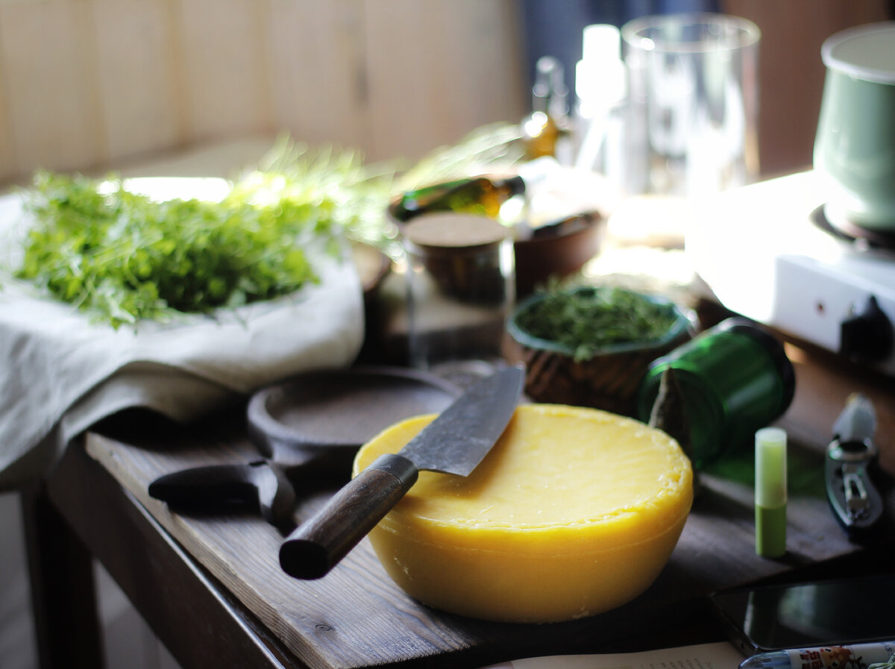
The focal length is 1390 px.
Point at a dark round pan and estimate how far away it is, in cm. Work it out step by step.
Position in the image: (341, 408)
Opposite edges: (250, 427), (457, 386)
Span in pixels = √((457 − 250)² + (427 − 386)²) = 211 px
Real span ≈ 15.1 cm
Distance from the camera = focal length × real span / span in pixels = 1390 × 15.1 / 211 = 99.5 cm
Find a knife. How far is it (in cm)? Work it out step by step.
Position in the image: (403, 472)
Opposite edges: (283, 569), (523, 379)
Span in pixels = √((523 − 283)² + (569 − 379)²) = 306 px
Real span ≈ 17.0 cm
Distance from the camera = focal length × real span / span in pixels = 1390 × 17.0 / 306 = 77.2 cm
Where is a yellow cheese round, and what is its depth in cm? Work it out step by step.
Position in the image: (540, 517)
Opposite edges: (373, 547), (690, 488)
Span in pixels = √((690 − 373)² + (547 − 488)²) = 322 px
Real span ≈ 18.1 cm
Distance from the camera = focal length × real span / span in pixels = 1390 × 18.1 / 322 = 78.1 cm
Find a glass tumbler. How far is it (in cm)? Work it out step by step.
Position in the image: (691, 103)
Opposite edges: (689, 194), (693, 13)
Span in pixels = √((693 − 689)² + (194 − 13)²) = 181 px
Real span ≈ 16.5 cm
Distance from the camera = focal length × real span / span in pixels = 1390 × 16.5 / 181 = 126.7 cm
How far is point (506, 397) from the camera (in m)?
0.875
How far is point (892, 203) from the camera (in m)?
0.961
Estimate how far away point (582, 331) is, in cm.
96.7
